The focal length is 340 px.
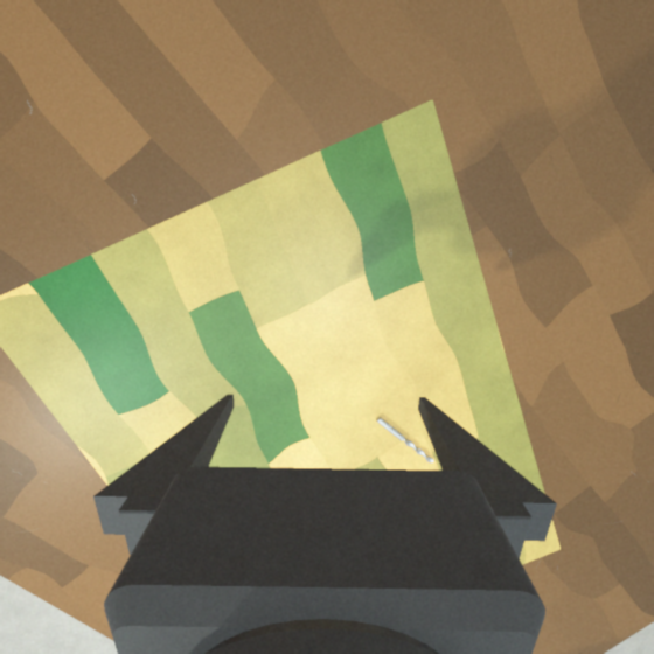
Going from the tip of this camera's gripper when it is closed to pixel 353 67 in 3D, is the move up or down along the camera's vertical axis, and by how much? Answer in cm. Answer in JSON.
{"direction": "up", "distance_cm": 19.5}

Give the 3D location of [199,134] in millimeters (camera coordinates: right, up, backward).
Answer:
(-80, 119, -209)

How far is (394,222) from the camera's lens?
0.765 feet

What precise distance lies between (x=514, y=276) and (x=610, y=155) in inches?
3.94

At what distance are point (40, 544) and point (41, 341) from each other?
0.181 metres

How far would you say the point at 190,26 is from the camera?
0.194m

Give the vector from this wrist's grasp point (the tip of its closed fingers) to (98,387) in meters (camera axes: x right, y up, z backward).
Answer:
(-0.167, -0.008, -0.083)

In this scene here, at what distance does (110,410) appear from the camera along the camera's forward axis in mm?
253

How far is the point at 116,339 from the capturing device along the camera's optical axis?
239 mm

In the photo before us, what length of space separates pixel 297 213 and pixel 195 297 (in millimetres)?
91

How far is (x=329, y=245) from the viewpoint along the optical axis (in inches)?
9.20

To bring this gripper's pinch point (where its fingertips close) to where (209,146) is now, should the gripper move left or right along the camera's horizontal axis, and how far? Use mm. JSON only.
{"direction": "left", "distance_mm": 73}

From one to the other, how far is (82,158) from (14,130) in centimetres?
3.8

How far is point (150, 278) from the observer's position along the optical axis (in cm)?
23.0

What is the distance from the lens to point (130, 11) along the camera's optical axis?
7.49 inches

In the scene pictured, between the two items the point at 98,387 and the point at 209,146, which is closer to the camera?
the point at 209,146

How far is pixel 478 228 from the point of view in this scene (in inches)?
9.43

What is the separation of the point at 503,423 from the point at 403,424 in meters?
0.087

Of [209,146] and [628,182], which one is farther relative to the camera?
[628,182]

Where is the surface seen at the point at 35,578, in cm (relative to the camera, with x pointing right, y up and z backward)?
(-25.0, -21.6, -28.9)

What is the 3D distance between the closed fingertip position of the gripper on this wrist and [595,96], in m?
0.265

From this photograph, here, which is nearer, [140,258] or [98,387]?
[140,258]

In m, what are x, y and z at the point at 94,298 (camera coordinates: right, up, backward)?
(-0.159, 0.020, -0.230)

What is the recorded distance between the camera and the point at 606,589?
35.2cm

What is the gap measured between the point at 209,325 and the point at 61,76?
0.547 ft
